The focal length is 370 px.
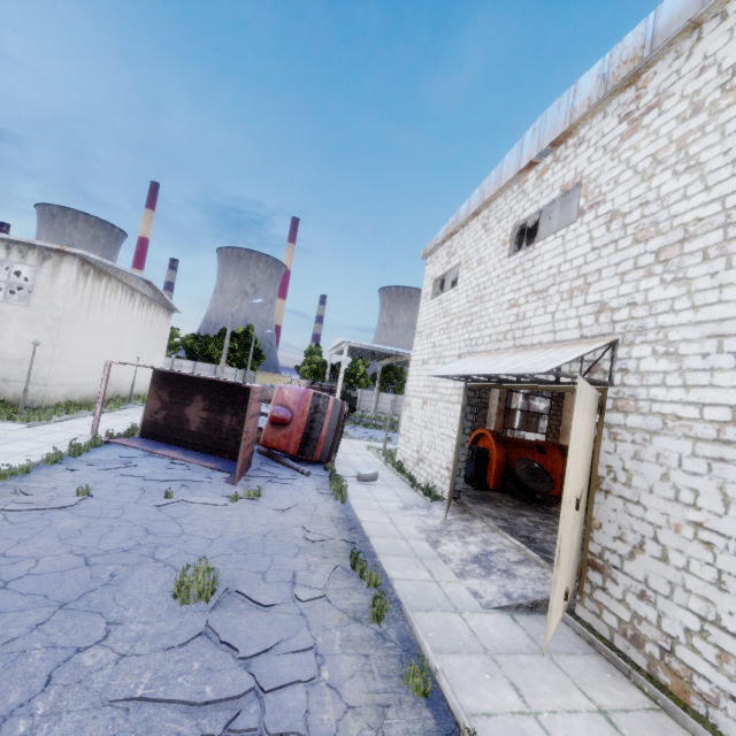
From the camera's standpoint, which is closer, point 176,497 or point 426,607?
point 426,607

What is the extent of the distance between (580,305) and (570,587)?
5.73m

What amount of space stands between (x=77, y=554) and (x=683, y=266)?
11411 mm

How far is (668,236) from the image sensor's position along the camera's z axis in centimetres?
655

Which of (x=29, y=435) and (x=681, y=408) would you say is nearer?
(x=681, y=408)

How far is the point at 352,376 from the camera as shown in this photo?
65938mm

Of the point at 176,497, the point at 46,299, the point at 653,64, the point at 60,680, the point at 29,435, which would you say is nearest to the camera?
the point at 60,680

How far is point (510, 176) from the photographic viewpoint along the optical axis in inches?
466

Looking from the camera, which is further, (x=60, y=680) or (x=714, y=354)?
(x=714, y=354)

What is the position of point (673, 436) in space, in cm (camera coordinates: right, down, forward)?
(488, 109, 589)

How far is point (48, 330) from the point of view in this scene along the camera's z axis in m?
18.0

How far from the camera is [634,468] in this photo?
6.43 metres

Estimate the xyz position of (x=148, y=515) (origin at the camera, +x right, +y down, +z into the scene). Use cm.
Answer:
(-494, 333, 830)

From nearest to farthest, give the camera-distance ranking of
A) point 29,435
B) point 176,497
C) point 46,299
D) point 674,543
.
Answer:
point 674,543
point 176,497
point 29,435
point 46,299

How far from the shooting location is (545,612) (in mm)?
6938

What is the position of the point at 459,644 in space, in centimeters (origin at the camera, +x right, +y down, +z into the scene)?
(139, 420, 559)

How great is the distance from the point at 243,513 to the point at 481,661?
6297mm

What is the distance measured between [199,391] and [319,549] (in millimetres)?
9340

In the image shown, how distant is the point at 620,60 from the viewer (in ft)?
26.2

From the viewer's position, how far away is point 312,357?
2790 inches

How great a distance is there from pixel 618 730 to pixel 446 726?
2202 mm

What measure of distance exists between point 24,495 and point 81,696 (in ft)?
21.7

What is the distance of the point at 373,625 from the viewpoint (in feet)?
18.8
